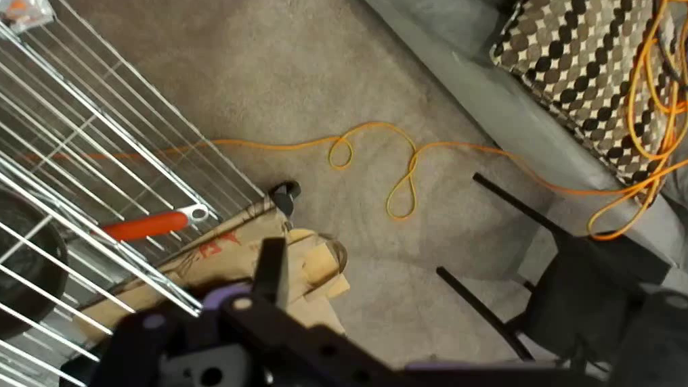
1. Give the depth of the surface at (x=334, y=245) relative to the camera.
about 0.857 m
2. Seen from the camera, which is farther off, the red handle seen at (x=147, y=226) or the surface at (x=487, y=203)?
the surface at (x=487, y=203)
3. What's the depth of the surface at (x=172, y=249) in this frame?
about 0.760 m
